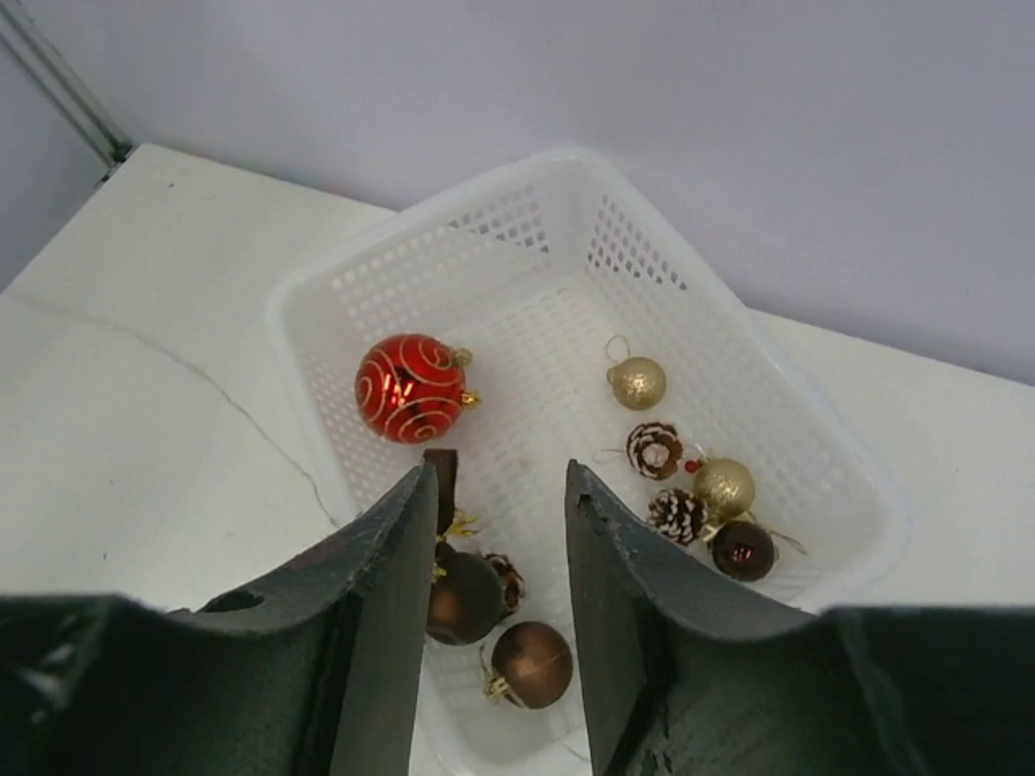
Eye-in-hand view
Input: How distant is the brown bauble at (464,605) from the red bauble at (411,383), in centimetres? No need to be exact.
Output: 15
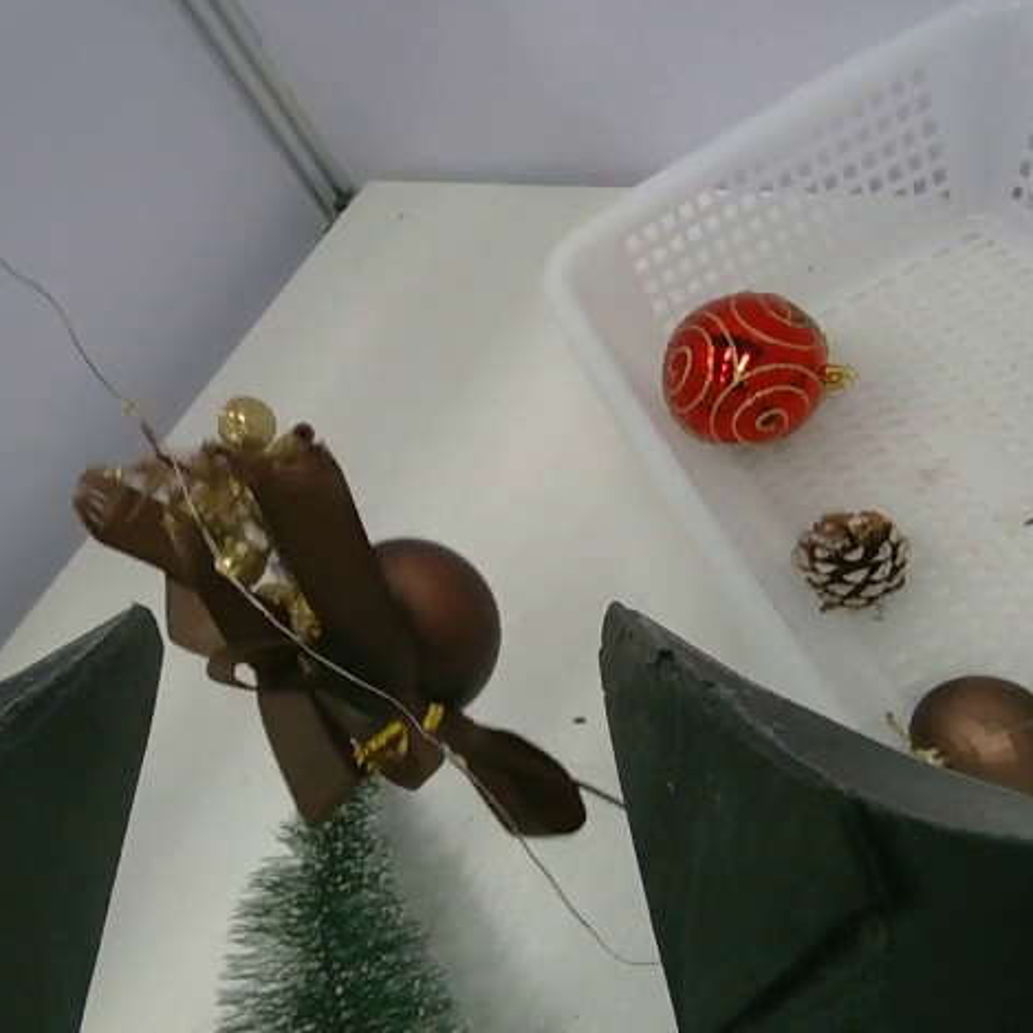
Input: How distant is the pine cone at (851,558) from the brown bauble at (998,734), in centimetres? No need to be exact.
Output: 9
